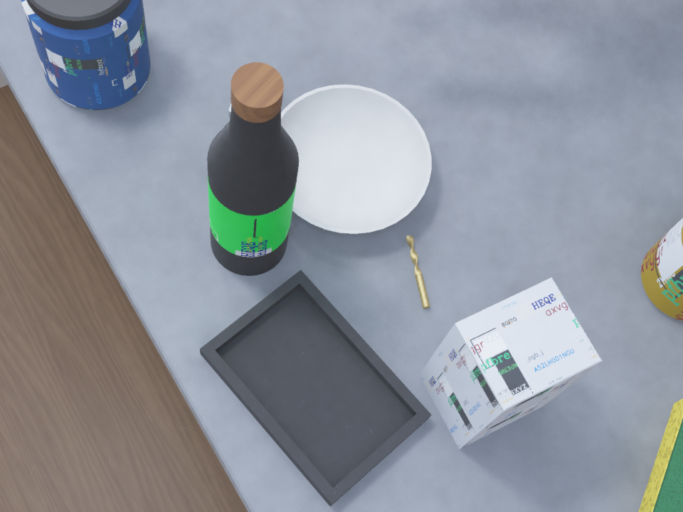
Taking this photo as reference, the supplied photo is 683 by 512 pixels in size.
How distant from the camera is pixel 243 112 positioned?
564 millimetres

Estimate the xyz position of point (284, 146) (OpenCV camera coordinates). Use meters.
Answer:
(-0.036, -0.069, 0.622)

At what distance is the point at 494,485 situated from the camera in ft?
2.379

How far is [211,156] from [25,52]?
272 millimetres

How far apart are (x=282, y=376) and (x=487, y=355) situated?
0.178m

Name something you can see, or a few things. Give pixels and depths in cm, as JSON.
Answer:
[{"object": "box", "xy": [507, 362], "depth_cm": 62.4}, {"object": "tray", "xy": [315, 386], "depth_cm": 73.5}]

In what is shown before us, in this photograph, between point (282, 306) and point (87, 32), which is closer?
point (87, 32)

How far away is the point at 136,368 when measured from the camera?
152.3 centimetres

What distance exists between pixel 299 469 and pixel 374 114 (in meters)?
0.293

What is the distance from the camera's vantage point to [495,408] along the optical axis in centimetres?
62.6

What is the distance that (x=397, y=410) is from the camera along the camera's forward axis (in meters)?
0.735

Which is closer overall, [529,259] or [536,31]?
[529,259]

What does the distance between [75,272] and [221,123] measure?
2.739ft

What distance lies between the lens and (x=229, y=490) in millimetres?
1470

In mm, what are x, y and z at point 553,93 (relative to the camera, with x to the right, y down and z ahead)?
(184, -141, 856)

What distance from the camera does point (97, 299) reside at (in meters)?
1.557

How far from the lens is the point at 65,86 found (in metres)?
0.769

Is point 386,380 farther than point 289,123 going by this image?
No
